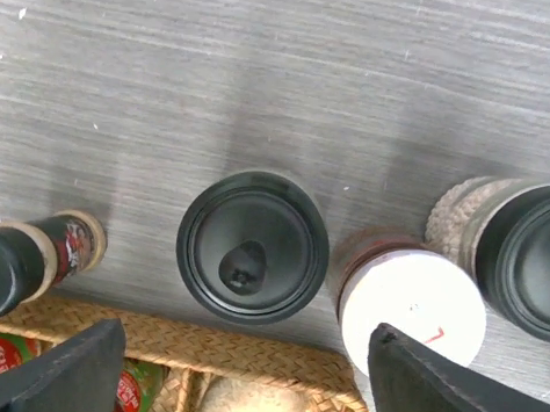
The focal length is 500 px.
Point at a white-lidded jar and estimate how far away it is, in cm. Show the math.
Position in the image: (399, 286)
Opposite edges: (335, 304), (480, 292)
Size in pixels = √((480 − 335)² + (304 − 292)²) = 145 px
True size ≈ 6.0 cm
Depth = focal length × true size ÷ size in pixels = 500 × 6.0 ÷ 145 = 20.7 cm
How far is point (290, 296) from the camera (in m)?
0.200
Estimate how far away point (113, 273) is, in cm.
32.2
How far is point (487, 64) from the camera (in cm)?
27.7
